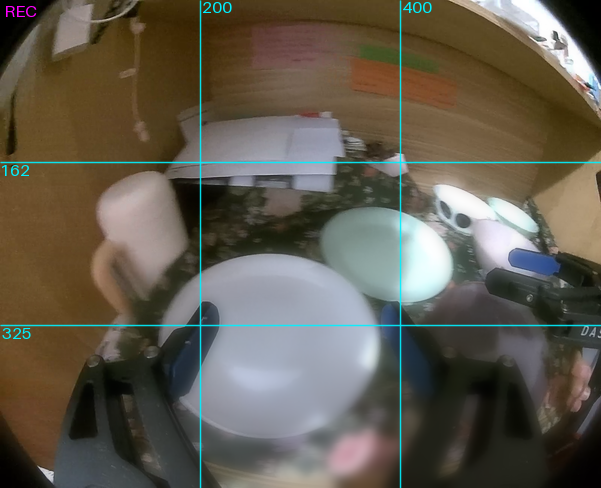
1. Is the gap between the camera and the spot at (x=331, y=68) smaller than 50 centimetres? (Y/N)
Y.
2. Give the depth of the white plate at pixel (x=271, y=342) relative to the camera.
19.9 centimetres.
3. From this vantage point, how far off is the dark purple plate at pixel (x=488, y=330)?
18.6 centimetres.
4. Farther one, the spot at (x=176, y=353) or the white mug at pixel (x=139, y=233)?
The white mug at pixel (x=139, y=233).
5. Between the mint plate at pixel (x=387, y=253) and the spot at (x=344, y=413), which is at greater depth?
The mint plate at pixel (x=387, y=253).
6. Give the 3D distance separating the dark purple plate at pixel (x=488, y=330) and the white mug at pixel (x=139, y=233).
37.2 centimetres.
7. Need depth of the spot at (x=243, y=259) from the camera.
25.9 centimetres.
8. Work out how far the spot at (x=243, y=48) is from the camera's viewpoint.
29.0 centimetres.
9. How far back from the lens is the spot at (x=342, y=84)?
32.8 centimetres.
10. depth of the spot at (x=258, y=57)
30.3 centimetres.
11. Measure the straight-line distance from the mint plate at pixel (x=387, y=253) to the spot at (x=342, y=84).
29.6 centimetres.
